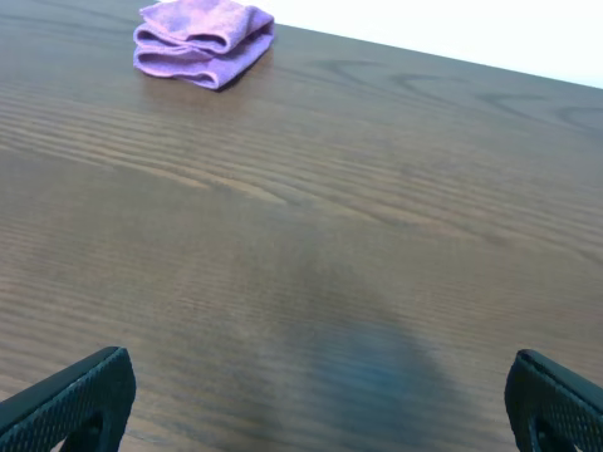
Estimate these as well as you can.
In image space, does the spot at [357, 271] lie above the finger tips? Yes.
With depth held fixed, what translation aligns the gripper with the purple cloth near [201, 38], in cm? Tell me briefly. The offset is 11.6 centimeters left and 6.3 centimeters up.
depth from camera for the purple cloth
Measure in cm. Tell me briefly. Its depth is about 40.5 centimeters.
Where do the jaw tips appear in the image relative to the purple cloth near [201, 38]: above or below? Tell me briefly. The jaw tips appear below the purple cloth near [201, 38] in the image.
